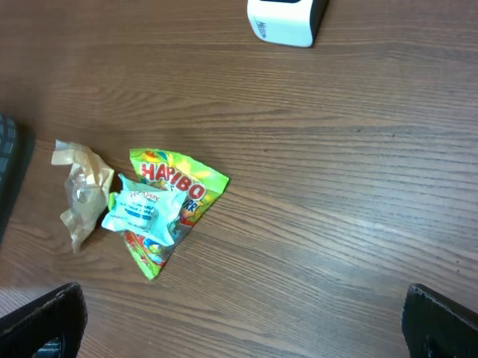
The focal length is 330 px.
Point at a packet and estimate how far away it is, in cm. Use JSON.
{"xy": [145, 206], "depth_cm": 41.5}
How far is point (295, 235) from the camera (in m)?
0.412
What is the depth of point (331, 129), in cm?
41.7
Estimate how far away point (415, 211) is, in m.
0.362
